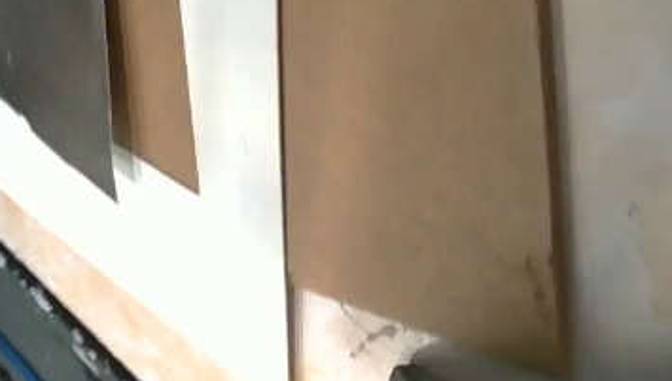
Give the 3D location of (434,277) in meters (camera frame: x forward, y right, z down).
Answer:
(0.130, 0.015, 0.014)

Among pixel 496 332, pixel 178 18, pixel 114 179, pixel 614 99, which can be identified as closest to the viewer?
pixel 614 99

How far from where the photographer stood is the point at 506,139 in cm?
11.0

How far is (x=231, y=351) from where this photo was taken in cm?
19.2

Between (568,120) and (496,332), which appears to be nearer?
(568,120)

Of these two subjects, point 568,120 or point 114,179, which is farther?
point 114,179

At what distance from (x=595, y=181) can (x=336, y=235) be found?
50 mm

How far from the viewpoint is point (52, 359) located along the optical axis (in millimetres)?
303

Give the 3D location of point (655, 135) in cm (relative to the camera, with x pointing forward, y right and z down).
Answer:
(9.7, 3.5, -0.6)

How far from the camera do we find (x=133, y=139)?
179mm

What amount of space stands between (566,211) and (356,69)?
0.036 metres

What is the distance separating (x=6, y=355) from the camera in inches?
13.28

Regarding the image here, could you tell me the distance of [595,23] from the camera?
0.097 m

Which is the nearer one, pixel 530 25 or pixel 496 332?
pixel 530 25

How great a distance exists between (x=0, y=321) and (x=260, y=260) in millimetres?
216

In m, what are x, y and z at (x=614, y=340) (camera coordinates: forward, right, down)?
(0.113, 0.036, 0.020)

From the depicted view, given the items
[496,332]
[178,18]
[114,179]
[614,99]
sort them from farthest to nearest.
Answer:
[114,179] > [178,18] > [496,332] > [614,99]

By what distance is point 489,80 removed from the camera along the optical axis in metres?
0.108

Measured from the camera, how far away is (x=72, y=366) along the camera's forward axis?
29.1 centimetres

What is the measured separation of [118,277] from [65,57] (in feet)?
0.225

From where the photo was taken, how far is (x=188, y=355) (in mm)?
212
